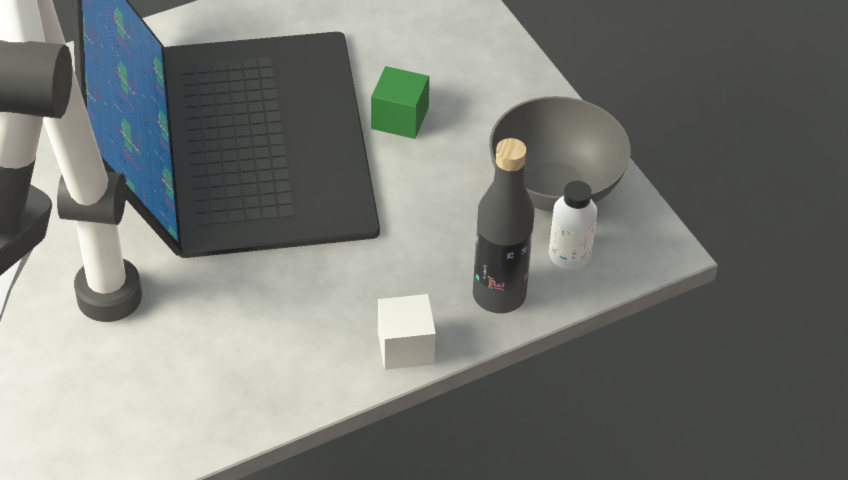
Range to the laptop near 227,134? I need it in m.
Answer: roughly 2.16 m
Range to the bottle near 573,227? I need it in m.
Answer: roughly 2.00 m
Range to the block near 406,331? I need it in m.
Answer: roughly 1.92 m
